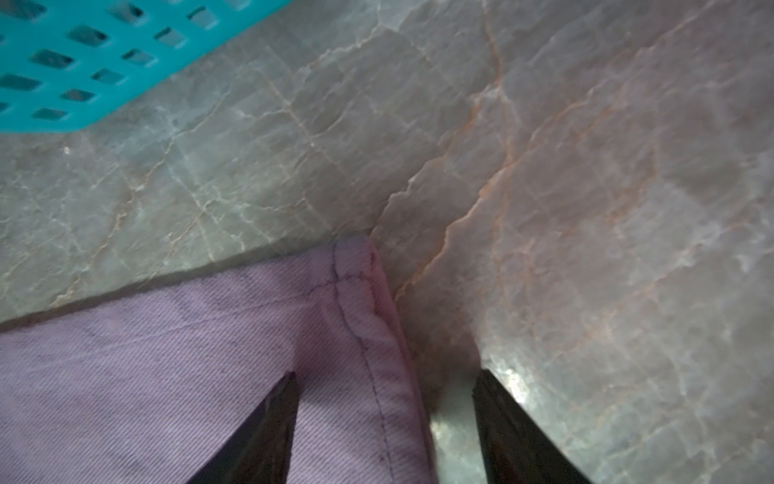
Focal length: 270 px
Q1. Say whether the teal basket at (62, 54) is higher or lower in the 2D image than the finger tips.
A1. higher

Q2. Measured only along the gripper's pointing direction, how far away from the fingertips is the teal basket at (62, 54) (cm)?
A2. approx. 1.2 cm

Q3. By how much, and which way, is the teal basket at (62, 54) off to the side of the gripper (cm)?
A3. left: 7.7 cm

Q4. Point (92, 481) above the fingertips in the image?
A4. no

